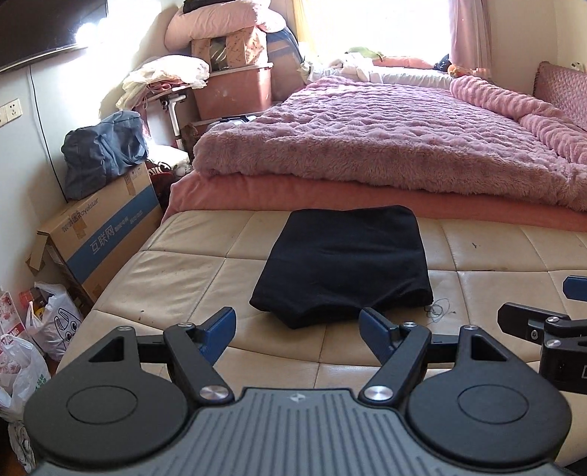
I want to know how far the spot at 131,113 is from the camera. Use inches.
roughly 43.5 inches

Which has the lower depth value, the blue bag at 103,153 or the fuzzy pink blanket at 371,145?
the fuzzy pink blanket

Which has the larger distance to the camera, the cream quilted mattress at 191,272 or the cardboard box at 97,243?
the cardboard box

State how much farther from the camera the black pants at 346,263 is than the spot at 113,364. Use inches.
roughly 12.4 inches

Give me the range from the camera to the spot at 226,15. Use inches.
roughly 50.4 inches

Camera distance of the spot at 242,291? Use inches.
roughly 15.7 inches

